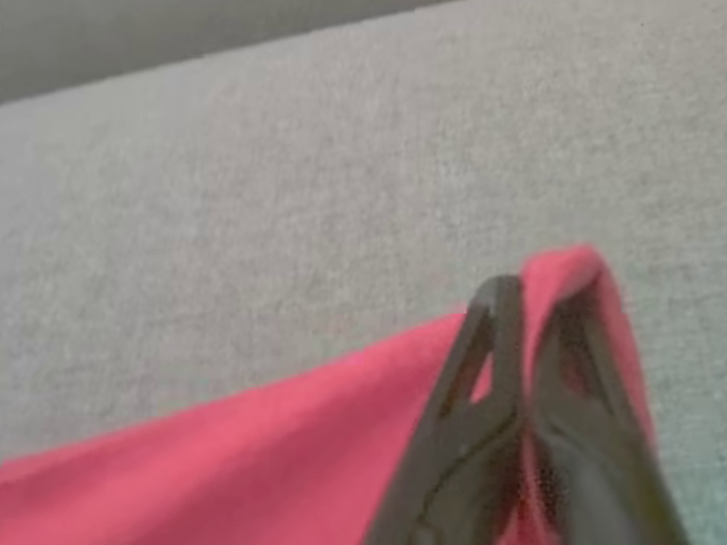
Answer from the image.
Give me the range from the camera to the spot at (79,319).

about 20.0 centimetres

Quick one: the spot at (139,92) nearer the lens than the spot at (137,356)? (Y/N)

N

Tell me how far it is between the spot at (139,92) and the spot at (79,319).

about 10.0 centimetres

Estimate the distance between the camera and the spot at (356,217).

about 19.2 centimetres

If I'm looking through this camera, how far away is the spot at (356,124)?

about 21.5 centimetres

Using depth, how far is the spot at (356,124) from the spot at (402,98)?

about 1.5 centimetres

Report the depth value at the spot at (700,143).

about 17.3 centimetres

